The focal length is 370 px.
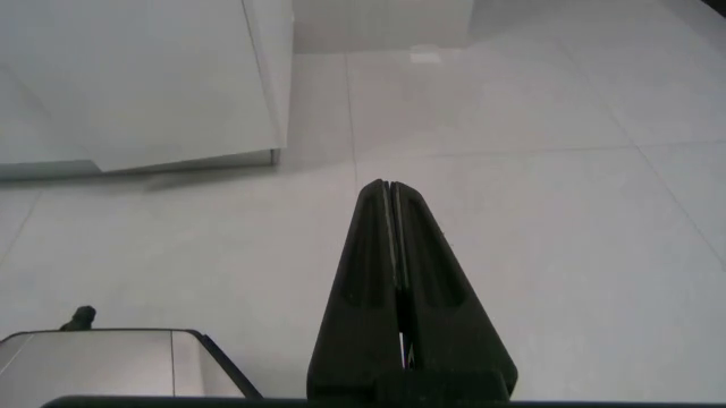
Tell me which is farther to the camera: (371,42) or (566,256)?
(371,42)

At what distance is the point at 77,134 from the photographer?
771mm

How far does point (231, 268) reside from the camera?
779mm

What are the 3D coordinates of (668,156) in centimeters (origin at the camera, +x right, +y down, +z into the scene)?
(79.8, -12.3, 95.6)

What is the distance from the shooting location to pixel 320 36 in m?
1.200

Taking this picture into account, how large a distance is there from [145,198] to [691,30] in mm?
1800

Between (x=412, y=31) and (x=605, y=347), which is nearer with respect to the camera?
(x=605, y=347)

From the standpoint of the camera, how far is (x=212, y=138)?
81.4 centimetres

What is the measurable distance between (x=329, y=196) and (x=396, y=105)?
36.4cm

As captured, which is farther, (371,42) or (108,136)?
(371,42)

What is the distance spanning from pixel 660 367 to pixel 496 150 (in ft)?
1.855

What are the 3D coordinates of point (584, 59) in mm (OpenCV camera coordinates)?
(720, -467, 1187)

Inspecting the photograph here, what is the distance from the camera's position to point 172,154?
33.30 inches

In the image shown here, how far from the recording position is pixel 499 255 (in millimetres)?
801

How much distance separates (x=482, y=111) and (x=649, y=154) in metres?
0.438

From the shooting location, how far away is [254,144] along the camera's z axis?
32.61 inches

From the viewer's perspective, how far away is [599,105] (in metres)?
1.065

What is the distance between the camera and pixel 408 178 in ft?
2.983

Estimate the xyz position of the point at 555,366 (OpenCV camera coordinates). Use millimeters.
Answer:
(355, 297, 675)

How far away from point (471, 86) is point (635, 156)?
472 millimetres

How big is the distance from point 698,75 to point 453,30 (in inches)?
30.04
